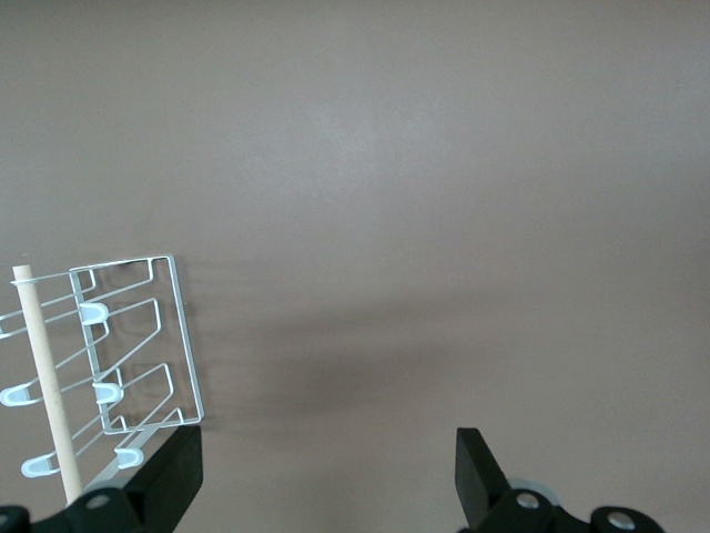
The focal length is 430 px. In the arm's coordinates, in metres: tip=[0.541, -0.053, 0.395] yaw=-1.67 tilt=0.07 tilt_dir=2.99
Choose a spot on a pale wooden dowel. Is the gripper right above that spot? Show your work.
Pale wooden dowel: at (23, 272)
Spot straight below the gripper: (351, 269)
Gap right in the picture ≈ -0.275 m
Gap up in the picture ≈ 0.034 m
Picture right, in the arm's axes = (cos(yaw), sin(yaw)) = (cos(-1.67), sin(-1.67)) = (-0.099, -0.995)
Picture up, in the arm's axes = (-sin(yaw), cos(yaw)) = (0.995, -0.099)
Move = gap right × picture right + gap up × picture up = -0.275 × (-0.099, -0.995) + 0.034 × (0.995, -0.099) = (0.061, 0.270) m
Target = tip + move = (0.541, -0.053) + (0.061, 0.270) = (0.602, 0.217) m
Distance to move = √(0.061² + 0.270²) = 0.277 m
Lined up (within 0.02 m)? 0.277 ≥ 0.02, so no
